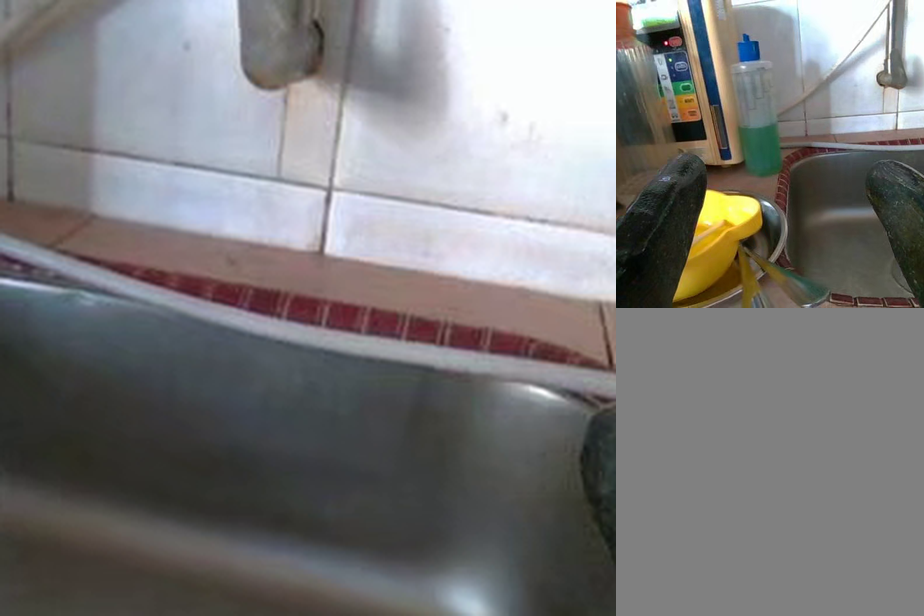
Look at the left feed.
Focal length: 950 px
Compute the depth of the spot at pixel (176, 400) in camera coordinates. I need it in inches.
17.7 inches.
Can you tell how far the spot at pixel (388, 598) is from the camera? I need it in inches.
17.9 inches.
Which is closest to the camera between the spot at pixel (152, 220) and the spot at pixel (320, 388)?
The spot at pixel (320, 388).
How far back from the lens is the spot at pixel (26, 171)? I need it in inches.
20.5 inches.
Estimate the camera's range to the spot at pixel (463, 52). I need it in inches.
18.1 inches.
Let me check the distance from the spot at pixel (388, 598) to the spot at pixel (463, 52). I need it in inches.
10.4 inches.
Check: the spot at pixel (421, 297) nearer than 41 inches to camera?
Yes.
